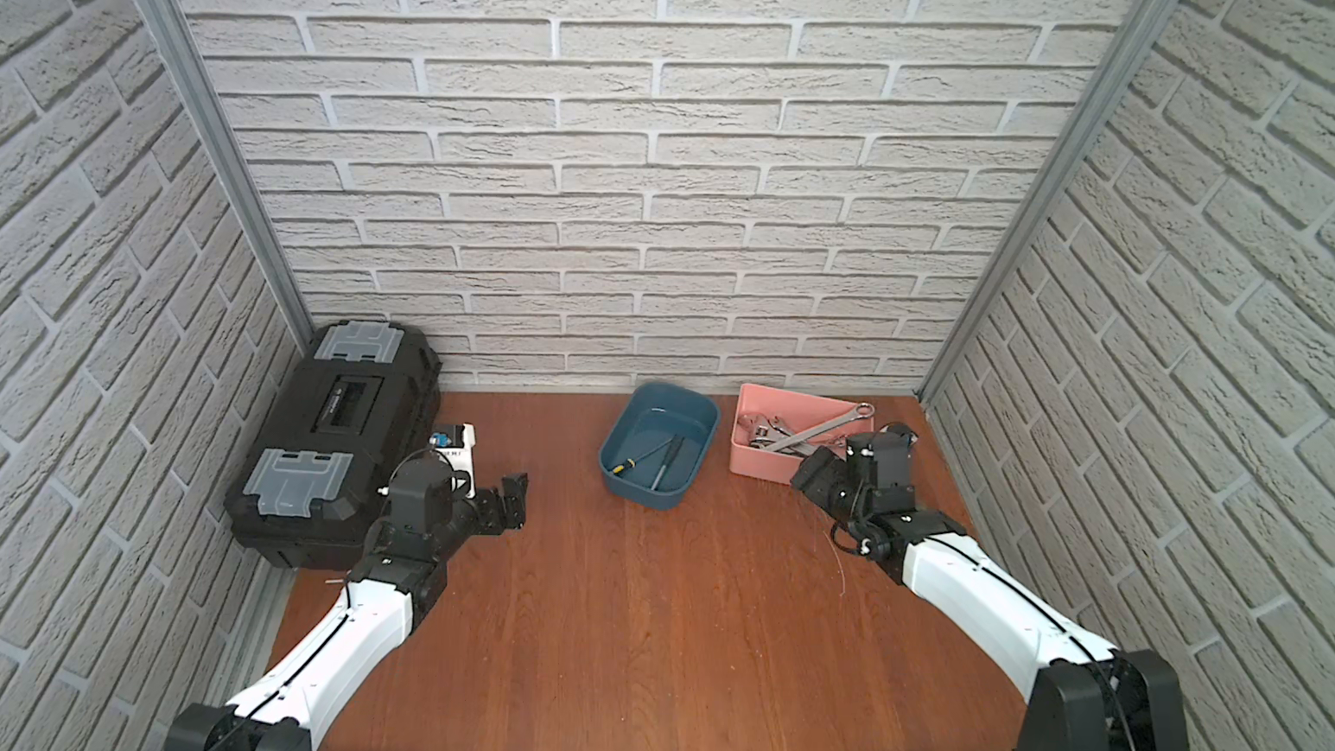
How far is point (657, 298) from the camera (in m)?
1.11
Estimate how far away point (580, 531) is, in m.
1.03
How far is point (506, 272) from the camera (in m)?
1.07
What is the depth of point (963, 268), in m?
1.06
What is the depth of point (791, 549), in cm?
101.6
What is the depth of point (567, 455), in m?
1.13
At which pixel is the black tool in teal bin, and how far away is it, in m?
(668, 443), 1.145 m
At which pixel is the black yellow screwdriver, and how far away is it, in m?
(627, 462), 1.104 m
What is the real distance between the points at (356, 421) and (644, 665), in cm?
55.8
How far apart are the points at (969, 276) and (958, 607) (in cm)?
74.2
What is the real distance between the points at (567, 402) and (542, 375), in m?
0.09
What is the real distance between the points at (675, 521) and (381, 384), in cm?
52.4
